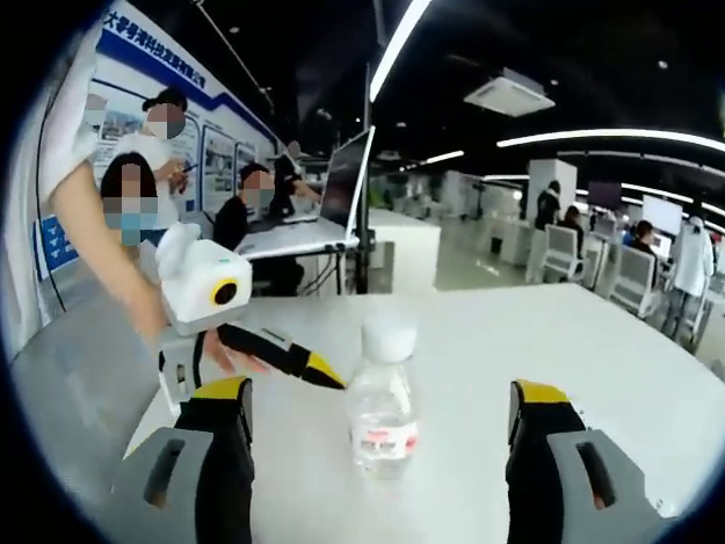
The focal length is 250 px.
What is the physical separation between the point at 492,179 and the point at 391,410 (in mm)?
5471

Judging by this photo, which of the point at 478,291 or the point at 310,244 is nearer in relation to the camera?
the point at 310,244

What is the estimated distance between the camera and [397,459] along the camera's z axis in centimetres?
15.2

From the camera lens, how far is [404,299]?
0.599 meters

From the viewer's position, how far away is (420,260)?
205.4cm

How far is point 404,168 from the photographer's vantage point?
459.4 cm

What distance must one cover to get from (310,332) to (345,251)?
176 millimetres

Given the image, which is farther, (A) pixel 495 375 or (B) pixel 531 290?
(B) pixel 531 290

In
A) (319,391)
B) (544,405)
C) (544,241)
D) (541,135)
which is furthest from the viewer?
(541,135)

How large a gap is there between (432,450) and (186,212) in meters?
2.716

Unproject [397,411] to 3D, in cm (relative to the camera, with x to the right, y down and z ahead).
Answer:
(2.1, 8.8, 13.6)

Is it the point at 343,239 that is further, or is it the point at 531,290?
the point at 531,290

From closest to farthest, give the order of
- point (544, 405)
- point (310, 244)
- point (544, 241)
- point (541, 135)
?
point (544, 405) → point (310, 244) → point (544, 241) → point (541, 135)

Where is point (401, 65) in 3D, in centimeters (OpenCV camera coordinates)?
(44.8, -263.1, 227.5)

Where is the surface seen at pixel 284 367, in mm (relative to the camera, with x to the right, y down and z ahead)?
(-77, 93, 221)

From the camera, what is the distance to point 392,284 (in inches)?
82.38

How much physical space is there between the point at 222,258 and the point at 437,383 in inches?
12.30

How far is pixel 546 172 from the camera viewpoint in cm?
355.7

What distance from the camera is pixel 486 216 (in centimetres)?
426.9

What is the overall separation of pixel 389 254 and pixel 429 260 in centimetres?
35.6

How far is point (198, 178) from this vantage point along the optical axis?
216.9 centimetres

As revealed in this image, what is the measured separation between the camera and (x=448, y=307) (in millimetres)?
553

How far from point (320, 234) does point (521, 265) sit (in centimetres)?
419.8
